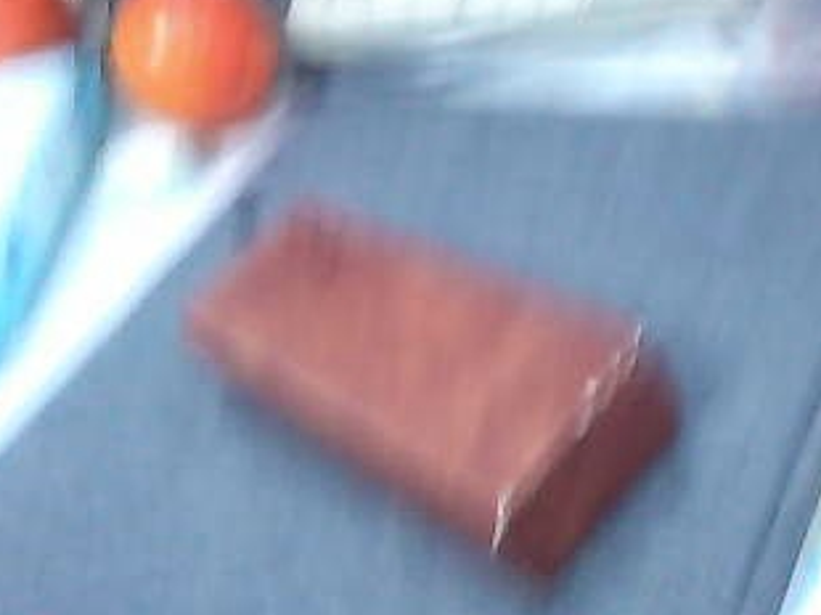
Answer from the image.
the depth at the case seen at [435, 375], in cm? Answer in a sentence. The distance between the lens and the case seen at [435, 375] is 32.5 cm.
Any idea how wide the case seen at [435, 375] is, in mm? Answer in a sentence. For the case seen at [435, 375], the width is 67 mm.
